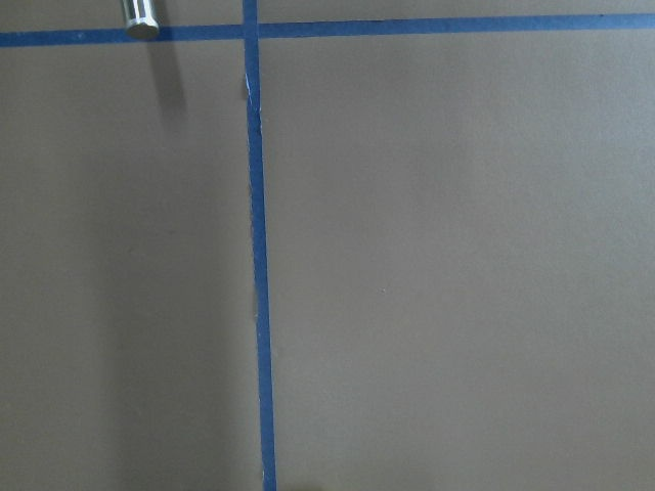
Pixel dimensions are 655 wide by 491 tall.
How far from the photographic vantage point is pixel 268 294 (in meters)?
0.34

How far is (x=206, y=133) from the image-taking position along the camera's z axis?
0.33 meters

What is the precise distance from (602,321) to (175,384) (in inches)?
12.45

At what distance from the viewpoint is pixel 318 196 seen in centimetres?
33.7

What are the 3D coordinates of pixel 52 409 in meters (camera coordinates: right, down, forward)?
(-0.202, 0.122, 0.346)

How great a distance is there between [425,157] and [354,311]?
0.12 m

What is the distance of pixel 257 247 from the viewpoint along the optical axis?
33.9 centimetres

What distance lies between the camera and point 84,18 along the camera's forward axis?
32.5 centimetres

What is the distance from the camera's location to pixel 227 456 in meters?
0.35

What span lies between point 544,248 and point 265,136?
21.6cm

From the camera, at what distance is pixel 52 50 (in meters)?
0.33

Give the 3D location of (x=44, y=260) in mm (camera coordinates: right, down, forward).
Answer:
(-203, 12, 337)

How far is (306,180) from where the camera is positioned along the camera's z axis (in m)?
0.34

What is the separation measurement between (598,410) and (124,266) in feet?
1.20

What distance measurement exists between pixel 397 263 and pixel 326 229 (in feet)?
0.19

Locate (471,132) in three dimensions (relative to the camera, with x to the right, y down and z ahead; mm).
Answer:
(101, -79, 335)

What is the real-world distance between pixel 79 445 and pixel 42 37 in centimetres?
29.3

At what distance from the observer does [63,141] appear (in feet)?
1.09
